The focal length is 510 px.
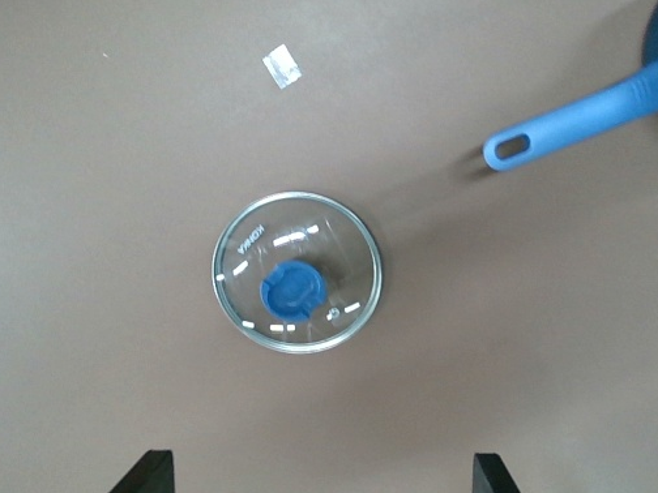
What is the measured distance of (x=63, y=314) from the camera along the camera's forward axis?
21.48 inches

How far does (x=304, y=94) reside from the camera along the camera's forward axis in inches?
18.75

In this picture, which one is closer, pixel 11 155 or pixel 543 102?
pixel 543 102

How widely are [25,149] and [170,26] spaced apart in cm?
18.4

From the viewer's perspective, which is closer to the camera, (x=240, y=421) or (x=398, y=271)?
(x=398, y=271)

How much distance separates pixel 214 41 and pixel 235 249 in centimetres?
19.5

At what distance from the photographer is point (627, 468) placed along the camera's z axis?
56.6 centimetres

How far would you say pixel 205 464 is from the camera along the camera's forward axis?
588 millimetres

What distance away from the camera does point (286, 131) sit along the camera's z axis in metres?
0.486

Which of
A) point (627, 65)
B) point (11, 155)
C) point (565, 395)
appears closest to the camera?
point (627, 65)

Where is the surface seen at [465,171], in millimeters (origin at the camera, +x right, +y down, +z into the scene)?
(132, -72, 486)

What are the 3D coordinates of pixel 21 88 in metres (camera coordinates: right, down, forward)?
(-0.282, -0.146, 0.487)

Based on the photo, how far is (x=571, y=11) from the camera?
44.6 centimetres

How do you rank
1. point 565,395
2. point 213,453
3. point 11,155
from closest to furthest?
point 11,155 < point 565,395 < point 213,453

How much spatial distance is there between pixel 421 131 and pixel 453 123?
0.103 ft

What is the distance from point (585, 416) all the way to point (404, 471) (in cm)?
21.8

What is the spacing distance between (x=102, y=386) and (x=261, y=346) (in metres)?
0.187

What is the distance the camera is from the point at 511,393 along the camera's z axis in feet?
1.790

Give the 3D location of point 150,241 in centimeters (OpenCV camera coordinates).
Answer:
(-17.9, -0.4, 52.0)

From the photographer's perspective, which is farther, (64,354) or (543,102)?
(64,354)

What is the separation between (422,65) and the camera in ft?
1.524

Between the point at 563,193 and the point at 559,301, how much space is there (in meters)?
0.114

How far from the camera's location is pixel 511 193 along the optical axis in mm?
490
